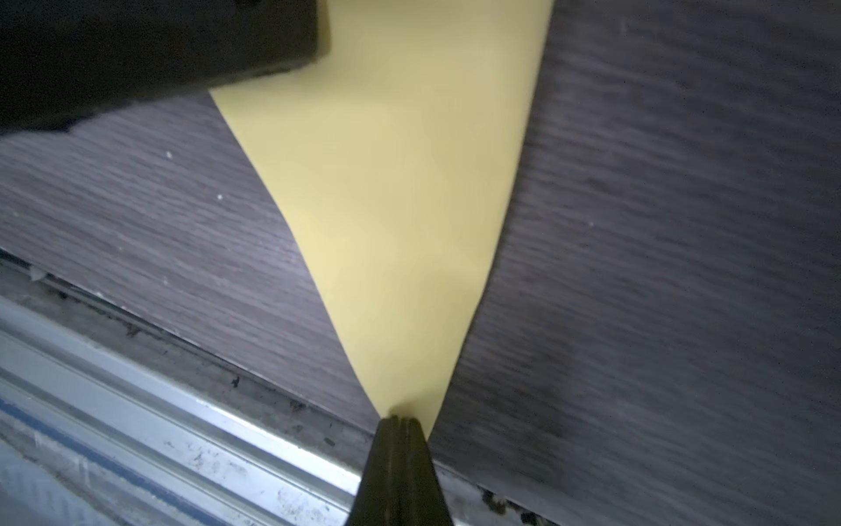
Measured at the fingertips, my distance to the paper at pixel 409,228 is 6.2 cm.
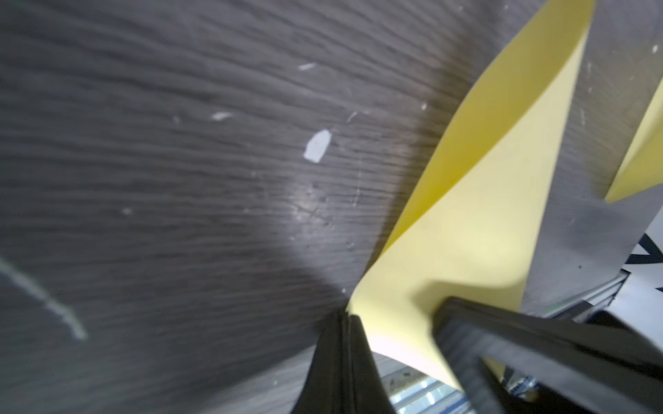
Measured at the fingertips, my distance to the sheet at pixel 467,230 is 6.3 cm.
